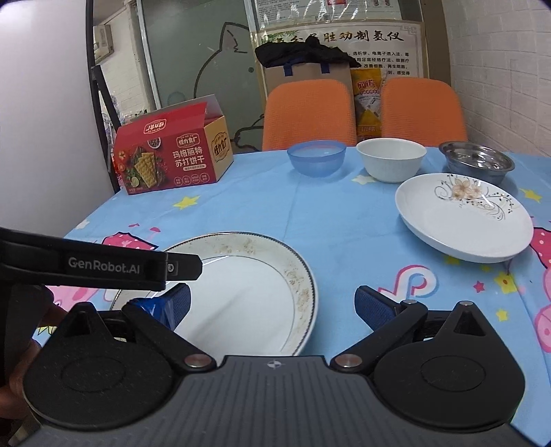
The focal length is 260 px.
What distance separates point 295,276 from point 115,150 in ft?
1.586

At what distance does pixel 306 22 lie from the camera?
3.504 ft

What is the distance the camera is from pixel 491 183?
291 millimetres

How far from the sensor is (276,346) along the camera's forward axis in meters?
0.168

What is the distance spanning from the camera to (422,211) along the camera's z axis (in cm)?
28.5

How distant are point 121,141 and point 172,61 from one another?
1341 millimetres

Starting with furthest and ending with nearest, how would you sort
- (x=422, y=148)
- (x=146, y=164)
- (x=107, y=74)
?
(x=107, y=74) → (x=146, y=164) → (x=422, y=148)

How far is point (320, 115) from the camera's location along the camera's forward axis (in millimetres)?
895

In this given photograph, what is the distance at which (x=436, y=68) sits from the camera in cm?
101.3

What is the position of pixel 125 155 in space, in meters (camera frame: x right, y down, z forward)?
(-0.316, -0.144, 0.461)

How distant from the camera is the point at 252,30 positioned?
1.147m

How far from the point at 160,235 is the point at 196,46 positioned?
1.528 metres

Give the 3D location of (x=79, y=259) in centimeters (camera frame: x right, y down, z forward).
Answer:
(-7.4, 1.3, 7.5)

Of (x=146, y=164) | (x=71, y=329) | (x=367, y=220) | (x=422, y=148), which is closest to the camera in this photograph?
(x=71, y=329)

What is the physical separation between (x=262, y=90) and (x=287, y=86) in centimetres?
49.2

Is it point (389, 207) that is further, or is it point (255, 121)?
point (255, 121)

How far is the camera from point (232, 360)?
0.184ft

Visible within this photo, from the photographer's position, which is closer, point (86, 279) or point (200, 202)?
point (86, 279)

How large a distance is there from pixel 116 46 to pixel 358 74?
70.90 inches

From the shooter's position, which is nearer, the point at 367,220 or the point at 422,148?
the point at 367,220

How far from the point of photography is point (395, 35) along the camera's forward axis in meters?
0.978

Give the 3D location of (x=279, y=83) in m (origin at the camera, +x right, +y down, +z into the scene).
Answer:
(0.015, -0.695, 1.136)

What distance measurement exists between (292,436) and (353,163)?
18.54 inches
